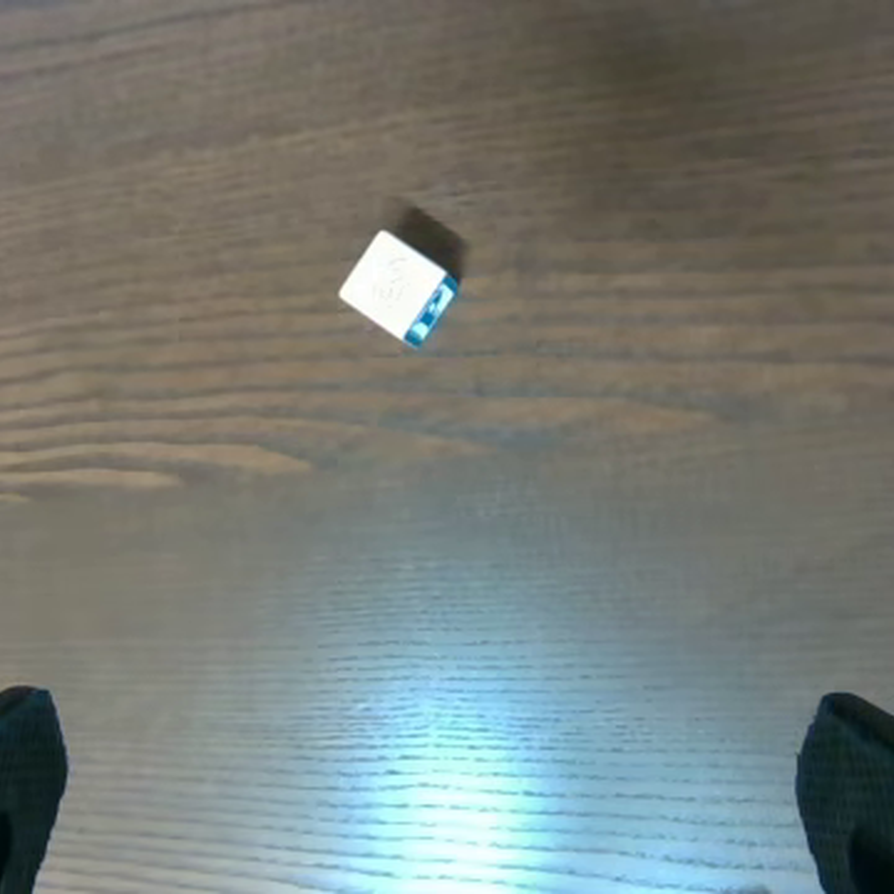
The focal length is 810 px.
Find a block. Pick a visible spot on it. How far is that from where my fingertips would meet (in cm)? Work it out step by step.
Where the fingertips would meet: pixel (414, 735), depth ~ 9.5 cm
Block: pixel (398, 286), depth ~ 29.6 cm
Forward = object depth - fingertip depth = 29.6 - 9.5 = 20.1 cm
Right of the fingertips ~ -0.8 cm
Down from the fingertips ~ -9.3 cm
Distance = sqrt(forward**2 + right**2 + down**2) = sqrt(20.1**2 + (-0.8)**2 + (-9.3)**2) = 22.2 cm
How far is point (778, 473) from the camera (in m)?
0.298
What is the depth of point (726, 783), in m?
0.302
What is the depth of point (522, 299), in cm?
31.8
